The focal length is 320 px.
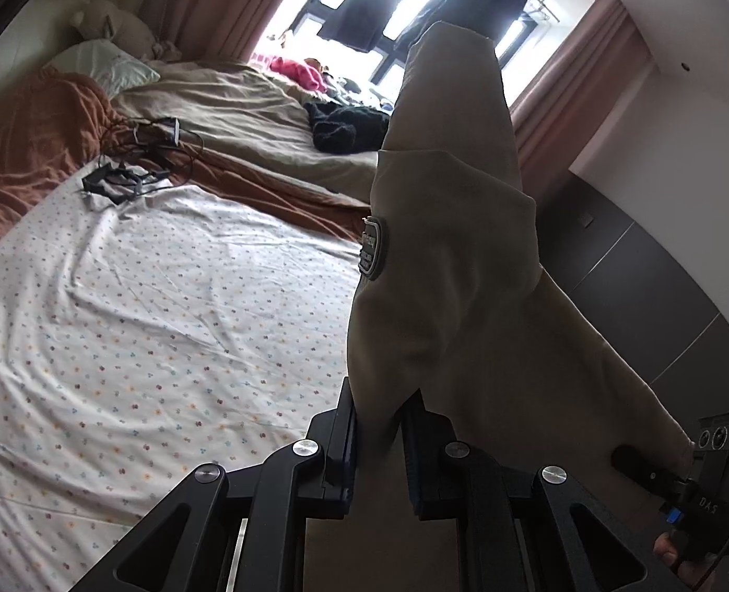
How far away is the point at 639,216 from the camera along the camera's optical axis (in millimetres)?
1168

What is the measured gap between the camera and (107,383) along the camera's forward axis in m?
0.268

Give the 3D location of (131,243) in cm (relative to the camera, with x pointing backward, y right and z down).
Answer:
(-44.3, -40.7, -9.3)

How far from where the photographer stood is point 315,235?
2.484 feet

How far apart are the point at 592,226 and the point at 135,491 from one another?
2.020 meters

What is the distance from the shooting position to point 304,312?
554 millimetres

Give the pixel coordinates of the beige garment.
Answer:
(449, 264)

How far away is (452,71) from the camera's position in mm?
104

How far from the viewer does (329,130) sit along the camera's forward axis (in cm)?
105.2

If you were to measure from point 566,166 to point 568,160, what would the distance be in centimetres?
4.4

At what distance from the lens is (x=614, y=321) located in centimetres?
121.3

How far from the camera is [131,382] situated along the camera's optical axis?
29.1 centimetres

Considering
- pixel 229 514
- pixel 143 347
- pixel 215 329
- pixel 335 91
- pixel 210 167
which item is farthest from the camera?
pixel 335 91

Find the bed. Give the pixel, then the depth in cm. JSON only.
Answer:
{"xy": [157, 317], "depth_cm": 37.8}

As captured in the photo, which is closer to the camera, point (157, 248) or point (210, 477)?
point (210, 477)

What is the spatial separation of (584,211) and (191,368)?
1965mm

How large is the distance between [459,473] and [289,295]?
52.7cm

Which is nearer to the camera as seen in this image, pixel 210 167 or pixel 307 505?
pixel 307 505

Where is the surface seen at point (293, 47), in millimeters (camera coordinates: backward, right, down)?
(-1514, -462, -1555)
